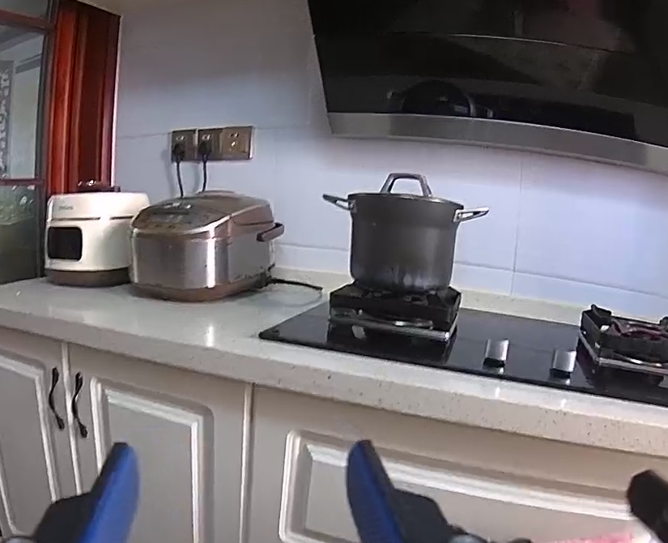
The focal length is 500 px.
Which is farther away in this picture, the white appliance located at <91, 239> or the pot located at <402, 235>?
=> That's the white appliance.
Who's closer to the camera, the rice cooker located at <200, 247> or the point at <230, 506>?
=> The point at <230, 506> is in front.
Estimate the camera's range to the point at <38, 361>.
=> It's roughly 836 millimetres from the lens.
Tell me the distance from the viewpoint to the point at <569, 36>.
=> I'd estimate 825 millimetres.
